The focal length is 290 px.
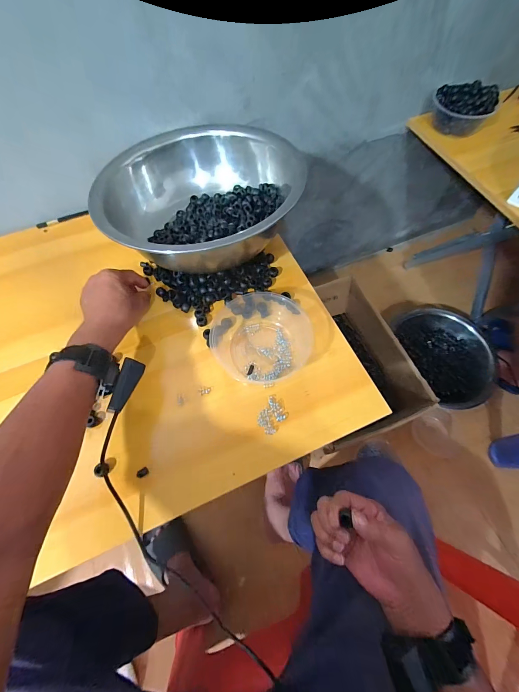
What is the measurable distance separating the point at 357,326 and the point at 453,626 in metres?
0.696

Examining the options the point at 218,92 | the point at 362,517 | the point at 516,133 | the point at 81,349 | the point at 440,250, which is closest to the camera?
the point at 362,517

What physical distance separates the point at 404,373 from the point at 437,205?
611 mm

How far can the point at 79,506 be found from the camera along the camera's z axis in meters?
0.375

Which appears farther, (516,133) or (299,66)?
(516,133)

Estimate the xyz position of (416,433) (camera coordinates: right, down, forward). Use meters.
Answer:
(0.445, 0.248, 0.826)

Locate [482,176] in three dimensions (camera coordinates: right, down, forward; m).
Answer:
(0.465, -0.352, 0.608)

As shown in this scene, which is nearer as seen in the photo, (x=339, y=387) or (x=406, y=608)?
(x=406, y=608)

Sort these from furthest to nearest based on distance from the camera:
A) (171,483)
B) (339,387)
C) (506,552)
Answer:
(506,552) → (339,387) → (171,483)

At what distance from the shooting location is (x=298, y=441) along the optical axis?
39.6 centimetres

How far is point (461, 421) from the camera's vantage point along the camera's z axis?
833mm

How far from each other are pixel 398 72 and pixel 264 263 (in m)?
0.462

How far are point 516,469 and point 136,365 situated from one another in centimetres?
97.0

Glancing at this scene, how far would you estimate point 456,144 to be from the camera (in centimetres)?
63.8

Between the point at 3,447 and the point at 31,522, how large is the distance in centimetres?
6.5

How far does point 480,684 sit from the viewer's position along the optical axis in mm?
276

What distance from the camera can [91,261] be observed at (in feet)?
1.886

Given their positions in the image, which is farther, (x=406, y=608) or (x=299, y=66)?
(x=299, y=66)

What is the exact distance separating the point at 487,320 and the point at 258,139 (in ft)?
2.966

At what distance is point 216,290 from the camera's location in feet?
1.581

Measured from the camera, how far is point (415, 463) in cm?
80.9

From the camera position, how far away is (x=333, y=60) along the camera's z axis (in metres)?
0.519

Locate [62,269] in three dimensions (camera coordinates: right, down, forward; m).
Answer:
(-0.372, -0.144, 0.550)
